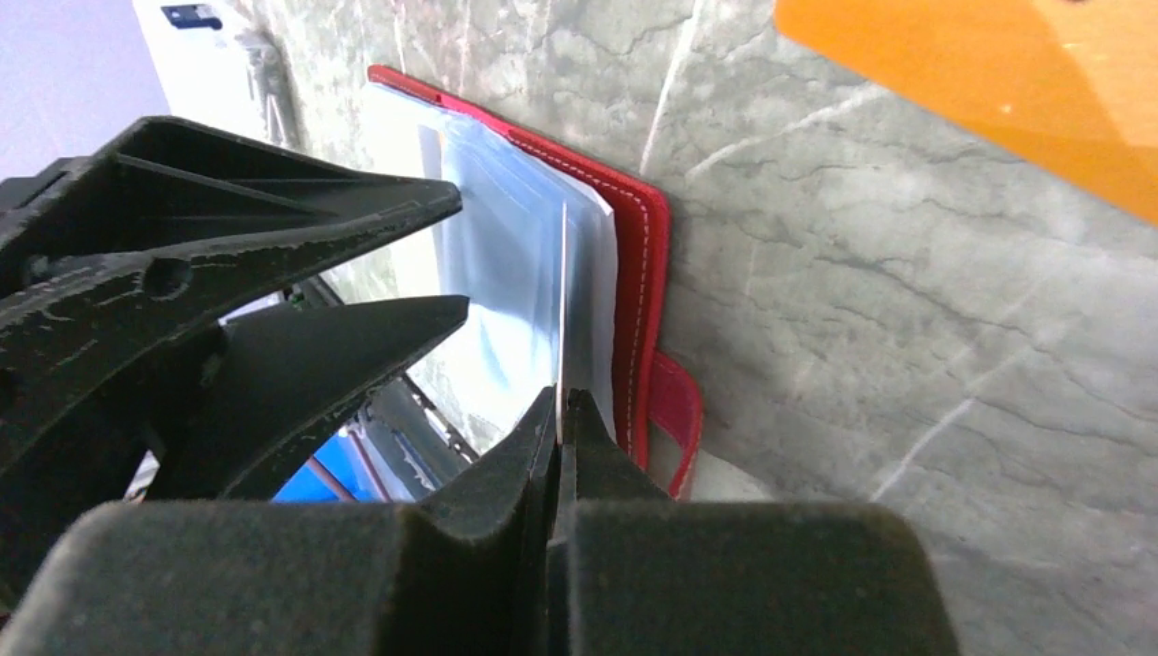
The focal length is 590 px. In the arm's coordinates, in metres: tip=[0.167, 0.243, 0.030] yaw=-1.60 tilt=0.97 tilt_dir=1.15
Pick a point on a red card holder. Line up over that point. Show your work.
Red card holder: at (653, 386)
Going straight down, the gripper lands at: (609, 380)
Error right in the image: about 0.011 m
Error up in the image: about 0.003 m
Image right, in the arm's axes = (cos(yaw), sin(yaw)) = (cos(-1.60), sin(-1.60)) = (-0.029, -1.000)
Image up, in the arm's axes = (-sin(yaw), cos(yaw)) = (1.000, -0.029)
Move = error right * image right + error up * image up = 0.011 * (-0.029, -1.000) + 0.003 * (1.000, -0.029) = (0.003, -0.011) m
Target = tip + move = (0.167, 0.243) + (0.003, -0.011) = (0.170, 0.232) m
Distance to move = sqrt(0.003^2 + (-0.011)^2) = 0.011 m
Lined up before moving (within 0.02 m)? 0.011 < 0.02, so yes
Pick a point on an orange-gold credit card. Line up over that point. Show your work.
Orange-gold credit card: at (1031, 69)
Going straight down, the gripper lands at: (609, 380)
Error right in the image: about 0.069 m
Error up in the image: about 0.083 m
Image right, in the arm's axes = (cos(yaw), sin(yaw)) = (cos(-1.60), sin(-1.60)) = (-0.029, -1.000)
Image up, in the arm's axes = (-sin(yaw), cos(yaw)) = (1.000, -0.029)
Move = error right * image right + error up * image up = 0.069 * (-0.029, -1.000) + 0.083 * (1.000, -0.029) = (0.081, -0.071) m
Target = tip + move = (0.167, 0.243) + (0.081, -0.071) = (0.248, 0.172) m
Distance to move = sqrt(0.081^2 + (-0.071)^2) = 0.108 m
Lined up before moving (within 0.02 m)? 0.108 >= 0.02, so no
